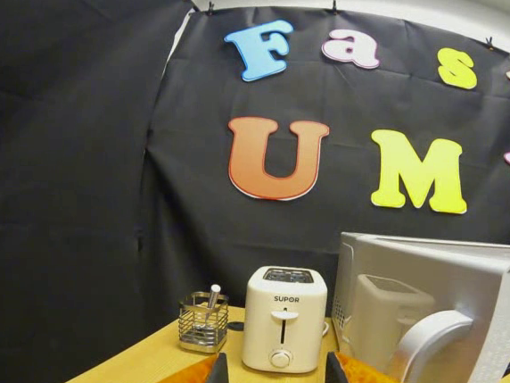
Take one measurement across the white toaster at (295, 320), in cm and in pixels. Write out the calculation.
Actual size: about 11.4 cm
Edge pixels: (245, 317), (324, 322)
Size in pixels = sqrt((324 - 245)^2 + (322 - 317)^2) = 79 px
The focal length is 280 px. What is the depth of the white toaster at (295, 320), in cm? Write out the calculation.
Distance = focal length * actual size / size in pixels = 280 * 11.4 / 79 = 40.4 cm
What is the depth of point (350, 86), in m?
0.842
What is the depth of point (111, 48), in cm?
52.9
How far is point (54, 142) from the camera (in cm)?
47.2
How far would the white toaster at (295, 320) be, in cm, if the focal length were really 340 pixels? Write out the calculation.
Distance = focal length * actual size / size in pixels = 340 * 11.4 / 79 = 49.1 cm
